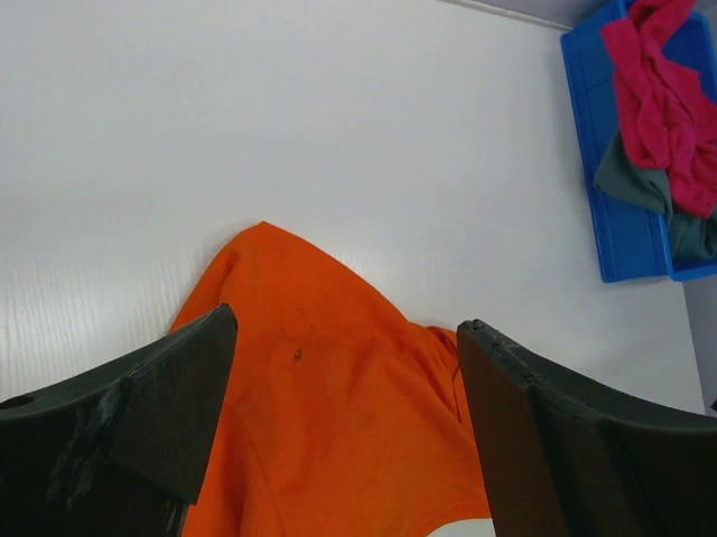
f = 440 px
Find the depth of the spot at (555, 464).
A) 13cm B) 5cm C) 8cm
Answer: C) 8cm
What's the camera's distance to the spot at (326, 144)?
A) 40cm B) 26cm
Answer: A) 40cm
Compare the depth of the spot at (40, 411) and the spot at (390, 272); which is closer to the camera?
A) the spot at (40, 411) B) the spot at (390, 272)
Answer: A) the spot at (40, 411)
